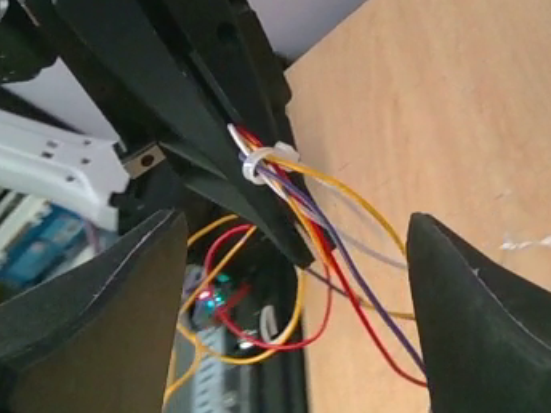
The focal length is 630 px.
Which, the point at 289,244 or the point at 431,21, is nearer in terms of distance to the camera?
the point at 289,244

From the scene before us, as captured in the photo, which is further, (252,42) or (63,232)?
(63,232)

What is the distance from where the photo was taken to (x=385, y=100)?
581mm

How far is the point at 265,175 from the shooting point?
0.207 metres

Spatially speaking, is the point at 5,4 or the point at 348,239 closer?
the point at 5,4

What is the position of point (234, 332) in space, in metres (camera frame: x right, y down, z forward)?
(-0.034, 0.107, 0.555)

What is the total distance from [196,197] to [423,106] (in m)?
0.211

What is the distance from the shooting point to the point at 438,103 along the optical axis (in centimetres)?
51.9

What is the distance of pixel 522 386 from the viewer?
0.073 meters

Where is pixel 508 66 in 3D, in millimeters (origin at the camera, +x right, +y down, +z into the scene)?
(183, -110, 475)

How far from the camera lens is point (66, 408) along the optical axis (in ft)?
0.257

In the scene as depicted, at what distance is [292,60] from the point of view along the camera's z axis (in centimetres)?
82.4

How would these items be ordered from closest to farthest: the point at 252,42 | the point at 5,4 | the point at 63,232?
the point at 252,42 → the point at 5,4 → the point at 63,232

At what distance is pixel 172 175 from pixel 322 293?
15.6cm

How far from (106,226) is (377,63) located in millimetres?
305

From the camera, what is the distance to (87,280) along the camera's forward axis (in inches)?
3.93

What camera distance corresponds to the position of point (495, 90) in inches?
18.66

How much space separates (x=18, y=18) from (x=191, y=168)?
0.411ft

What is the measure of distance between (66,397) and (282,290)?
476 mm

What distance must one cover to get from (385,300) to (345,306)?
0.039 metres

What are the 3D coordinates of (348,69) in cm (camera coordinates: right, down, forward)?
(7.8, -14.6, 65.7)

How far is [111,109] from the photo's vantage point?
0.240 meters

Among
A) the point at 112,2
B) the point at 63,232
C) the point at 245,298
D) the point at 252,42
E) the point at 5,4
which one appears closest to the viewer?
the point at 112,2
